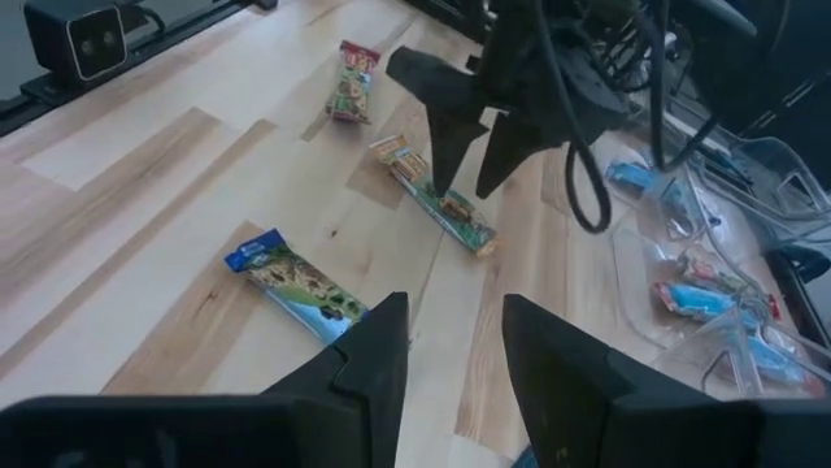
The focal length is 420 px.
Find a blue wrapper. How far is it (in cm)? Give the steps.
Location: (327, 310)
Opposite edges: (280, 303), (312, 265)
Apparent size = √((312 - 280)² + (303 - 265)²) = 50 px
True size ≈ 2.9 cm
Distance = focal length · true size / apparent size = 420 · 2.9 / 50 = 24.4 cm
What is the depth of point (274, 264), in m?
0.255
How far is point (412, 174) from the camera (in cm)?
36.1
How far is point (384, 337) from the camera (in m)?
0.078
